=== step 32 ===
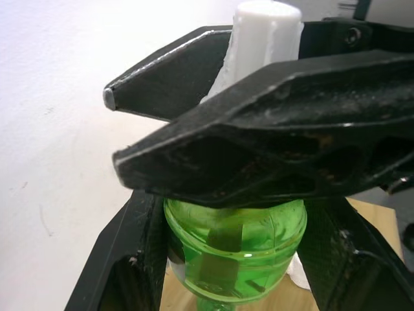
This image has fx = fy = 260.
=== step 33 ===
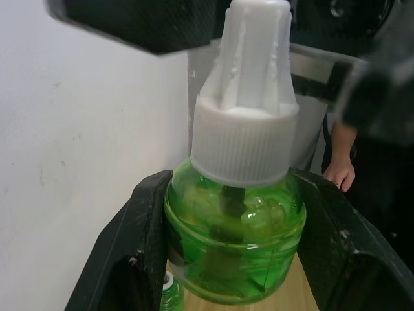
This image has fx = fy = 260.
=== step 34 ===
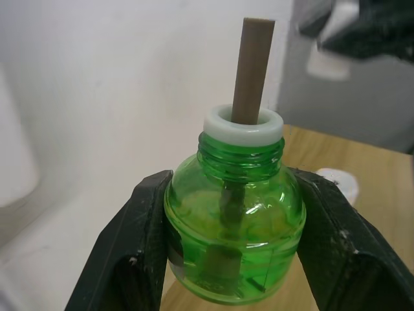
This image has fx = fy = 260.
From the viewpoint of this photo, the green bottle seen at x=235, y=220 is 6.8 cm away.
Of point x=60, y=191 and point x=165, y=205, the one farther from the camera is point x=60, y=191.
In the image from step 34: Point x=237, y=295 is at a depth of 7.5 cm.
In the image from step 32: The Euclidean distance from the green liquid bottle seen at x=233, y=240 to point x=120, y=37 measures 24.0 cm.
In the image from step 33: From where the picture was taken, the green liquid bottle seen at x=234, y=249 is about 6.4 cm away.
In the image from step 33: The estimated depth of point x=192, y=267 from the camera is 7.1 cm.
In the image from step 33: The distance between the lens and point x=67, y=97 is 25.9 cm.
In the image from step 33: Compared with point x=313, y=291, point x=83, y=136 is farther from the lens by 21.7 cm.
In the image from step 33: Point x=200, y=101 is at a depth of 6.1 cm.
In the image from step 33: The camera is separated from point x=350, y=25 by 9.1 cm.
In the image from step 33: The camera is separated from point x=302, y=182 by 7.7 cm.
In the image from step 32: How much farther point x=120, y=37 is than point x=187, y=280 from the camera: 16.8 cm.
